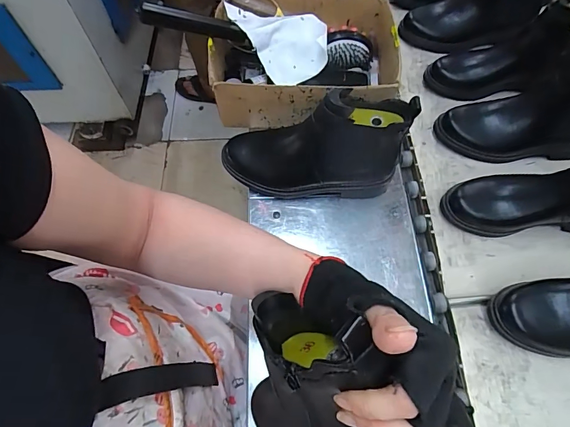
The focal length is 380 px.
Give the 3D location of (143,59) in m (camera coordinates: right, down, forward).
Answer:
(-0.534, -0.584, 1.378)

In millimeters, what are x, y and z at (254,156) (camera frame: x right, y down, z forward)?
(-43, -83, 533)

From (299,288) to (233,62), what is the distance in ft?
1.52

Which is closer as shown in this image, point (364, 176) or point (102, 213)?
point (102, 213)

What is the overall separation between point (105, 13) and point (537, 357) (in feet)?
4.57

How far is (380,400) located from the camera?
214mm

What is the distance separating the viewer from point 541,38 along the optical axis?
55.7 centimetres

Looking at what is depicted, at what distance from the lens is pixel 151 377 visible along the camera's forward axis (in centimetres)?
33.6

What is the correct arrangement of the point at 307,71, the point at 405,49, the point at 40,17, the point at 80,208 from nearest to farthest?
1. the point at 80,208
2. the point at 307,71
3. the point at 405,49
4. the point at 40,17

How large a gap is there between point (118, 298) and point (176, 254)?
10.5cm

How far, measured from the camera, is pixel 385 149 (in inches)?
18.47

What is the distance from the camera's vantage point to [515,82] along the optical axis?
0.62 metres

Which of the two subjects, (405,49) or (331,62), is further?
(405,49)

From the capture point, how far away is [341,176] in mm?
511

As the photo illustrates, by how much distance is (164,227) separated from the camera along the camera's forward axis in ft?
1.05

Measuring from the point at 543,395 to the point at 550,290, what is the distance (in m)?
0.12

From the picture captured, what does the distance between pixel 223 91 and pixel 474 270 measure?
435 millimetres

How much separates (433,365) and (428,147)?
47.4 cm

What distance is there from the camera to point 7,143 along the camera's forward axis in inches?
7.64

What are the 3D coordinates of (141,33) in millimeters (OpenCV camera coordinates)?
(-489, -617, 1243)

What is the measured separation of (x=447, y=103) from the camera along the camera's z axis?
65.6cm

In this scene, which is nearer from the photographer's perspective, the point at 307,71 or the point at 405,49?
the point at 307,71

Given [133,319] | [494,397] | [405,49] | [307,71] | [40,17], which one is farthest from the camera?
[40,17]
